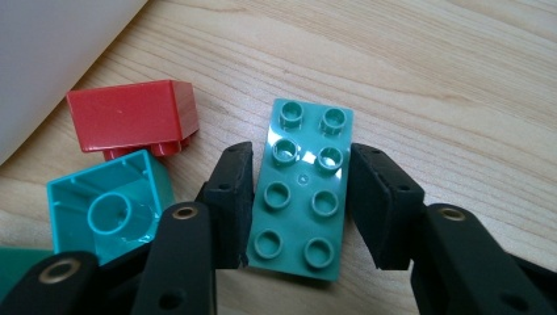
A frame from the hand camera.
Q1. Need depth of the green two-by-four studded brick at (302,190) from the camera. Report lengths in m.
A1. 0.09 m, roughly.

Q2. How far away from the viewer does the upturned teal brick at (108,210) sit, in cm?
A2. That's 9 cm.

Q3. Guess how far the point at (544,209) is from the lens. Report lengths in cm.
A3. Somewhere near 11 cm.

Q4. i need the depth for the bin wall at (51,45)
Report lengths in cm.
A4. I'd estimate 10 cm.

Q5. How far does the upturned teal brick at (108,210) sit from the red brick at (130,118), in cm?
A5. 3 cm

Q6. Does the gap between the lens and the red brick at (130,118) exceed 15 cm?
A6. no

